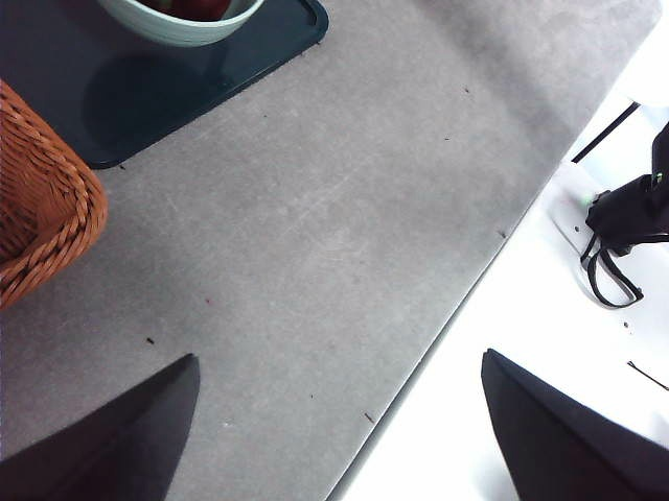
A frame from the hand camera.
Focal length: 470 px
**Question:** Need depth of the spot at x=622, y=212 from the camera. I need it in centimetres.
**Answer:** 46.4

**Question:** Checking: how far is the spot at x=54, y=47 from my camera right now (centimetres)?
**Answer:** 33.6

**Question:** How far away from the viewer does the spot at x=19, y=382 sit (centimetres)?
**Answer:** 26.8

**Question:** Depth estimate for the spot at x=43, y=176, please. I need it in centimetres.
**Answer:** 26.4

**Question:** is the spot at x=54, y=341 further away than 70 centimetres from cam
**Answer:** no

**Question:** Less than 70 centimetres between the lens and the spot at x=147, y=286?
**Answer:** yes

